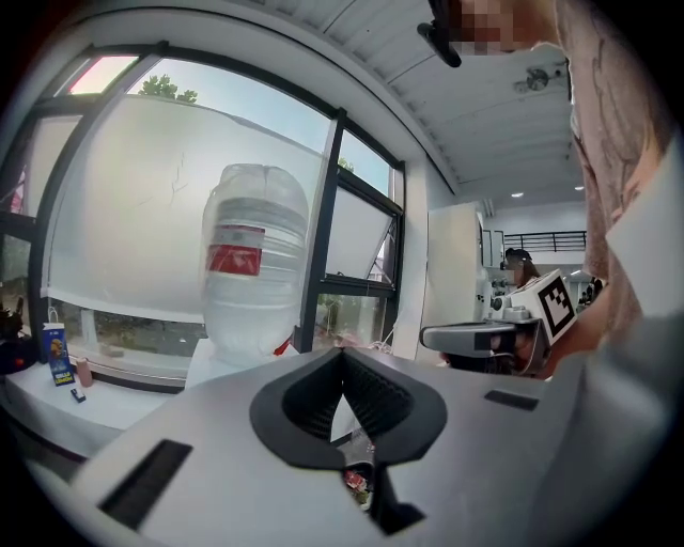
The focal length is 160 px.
distance camera to the spot at column 418, row 309	52.4 inches
closest to lens, the spot at column 451, row 309 or the spot at column 236, row 330	The spot at column 236, row 330
d(the bottle near column 254, row 271, the spot at column 236, row 330)	5.1 inches
the bottle near column 254, row 271 distance from lens	11.7 inches
the spot at column 408, row 136 range from camera	50.2 inches
the spot at column 464, row 245 camera range	43.0 inches
sensor-to-spot at column 308, row 230 distance	39.8 inches
distance between the spot at column 408, row 136 and the spot at column 464, row 245	47.6 inches
